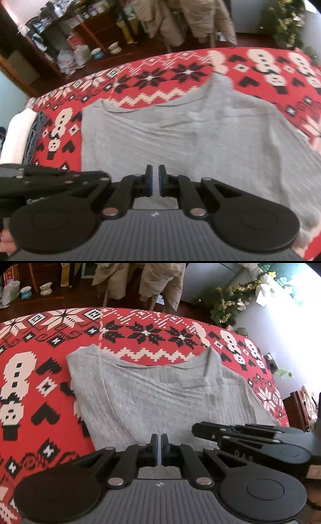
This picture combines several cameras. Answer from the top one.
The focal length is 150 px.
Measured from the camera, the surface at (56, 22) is 1.142 m away.
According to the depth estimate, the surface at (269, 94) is 0.200 m from the camera.
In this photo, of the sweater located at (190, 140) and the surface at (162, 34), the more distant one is the surface at (162, 34).
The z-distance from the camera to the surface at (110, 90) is 0.324 m.
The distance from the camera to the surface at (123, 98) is 0.297 m.
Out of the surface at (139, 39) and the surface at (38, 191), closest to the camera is the surface at (38, 191).
